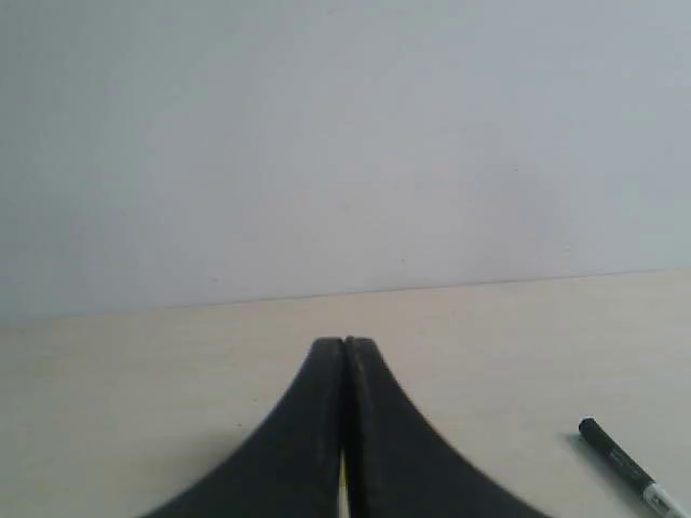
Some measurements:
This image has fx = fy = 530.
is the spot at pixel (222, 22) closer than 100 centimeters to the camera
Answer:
yep
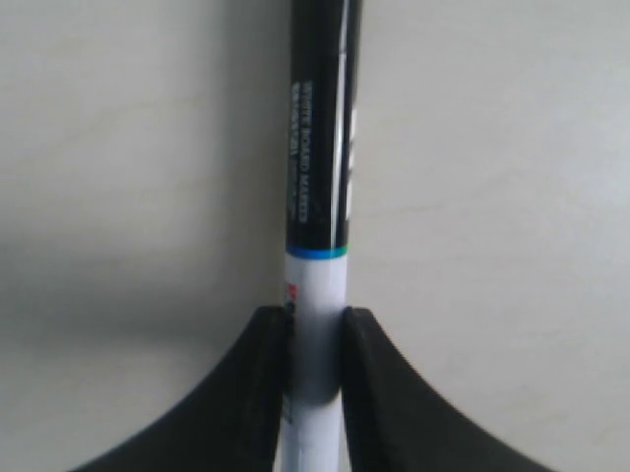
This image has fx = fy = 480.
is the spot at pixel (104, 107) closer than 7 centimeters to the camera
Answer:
nope
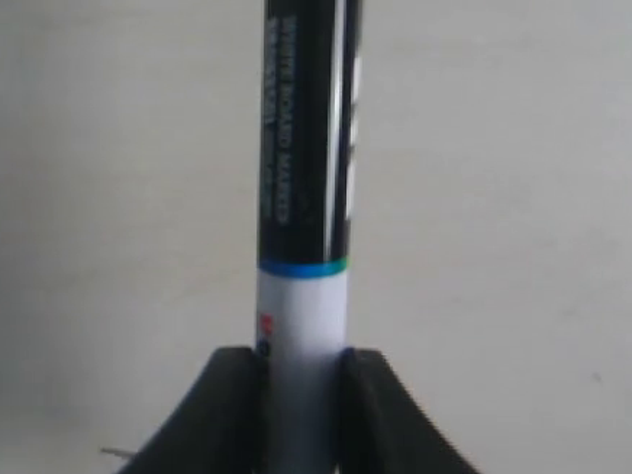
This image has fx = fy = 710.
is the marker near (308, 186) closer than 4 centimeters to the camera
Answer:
nope
